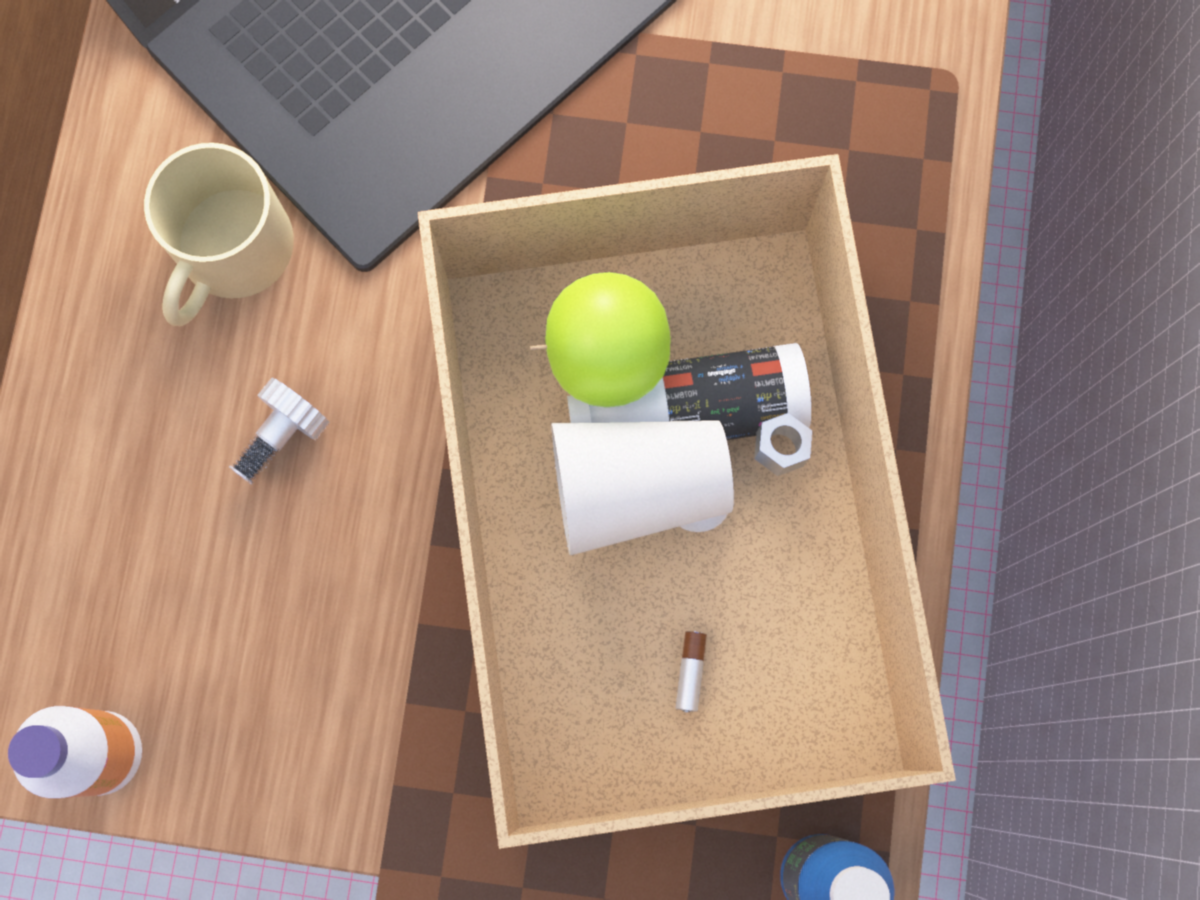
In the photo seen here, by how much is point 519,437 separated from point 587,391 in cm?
11.0

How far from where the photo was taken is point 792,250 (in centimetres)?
104.9

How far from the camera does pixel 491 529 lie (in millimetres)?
1011

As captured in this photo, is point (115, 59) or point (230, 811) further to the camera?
point (115, 59)

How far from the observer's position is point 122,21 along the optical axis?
1063 mm

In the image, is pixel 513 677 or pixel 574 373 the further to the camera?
pixel 513 677

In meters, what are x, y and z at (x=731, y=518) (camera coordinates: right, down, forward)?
(0.087, 0.045, 1.012)

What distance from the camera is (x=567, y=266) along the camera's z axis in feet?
3.437

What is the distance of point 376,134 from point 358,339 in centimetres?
14.5

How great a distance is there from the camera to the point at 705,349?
3.397 feet

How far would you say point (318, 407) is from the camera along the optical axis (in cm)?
103.4

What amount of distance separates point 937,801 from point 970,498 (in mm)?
368

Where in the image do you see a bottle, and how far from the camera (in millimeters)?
[75, 752], 892 millimeters

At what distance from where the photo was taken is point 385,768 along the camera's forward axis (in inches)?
38.79

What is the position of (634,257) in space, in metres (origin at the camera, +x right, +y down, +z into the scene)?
(0.024, -0.132, 1.049)

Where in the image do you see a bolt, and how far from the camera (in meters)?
[279, 427], 0.997 meters

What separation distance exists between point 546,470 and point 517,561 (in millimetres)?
64

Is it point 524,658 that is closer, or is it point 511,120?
point 524,658

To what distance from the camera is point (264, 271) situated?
1.026m
